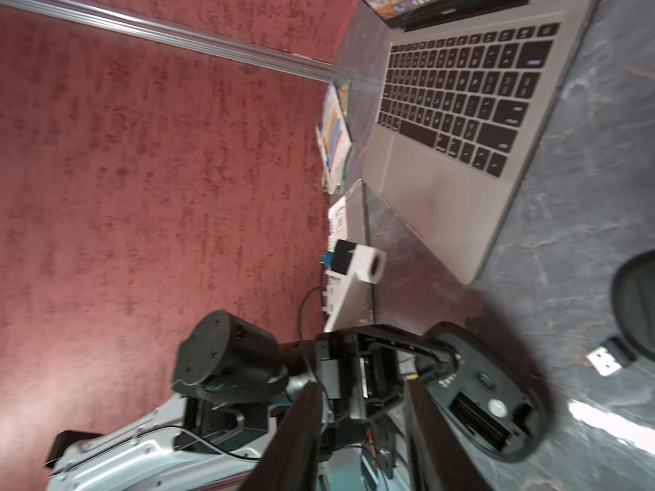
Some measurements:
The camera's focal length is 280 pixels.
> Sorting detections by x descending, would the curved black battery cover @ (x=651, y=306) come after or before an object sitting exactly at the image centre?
Before
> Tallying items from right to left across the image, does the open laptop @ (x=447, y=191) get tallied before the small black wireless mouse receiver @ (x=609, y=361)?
No
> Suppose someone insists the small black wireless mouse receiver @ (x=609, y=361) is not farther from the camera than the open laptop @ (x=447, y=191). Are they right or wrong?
Right
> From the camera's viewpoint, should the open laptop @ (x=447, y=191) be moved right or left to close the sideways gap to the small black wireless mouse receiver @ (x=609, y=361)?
Right
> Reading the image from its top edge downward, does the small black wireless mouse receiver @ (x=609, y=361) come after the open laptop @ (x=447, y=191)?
Yes
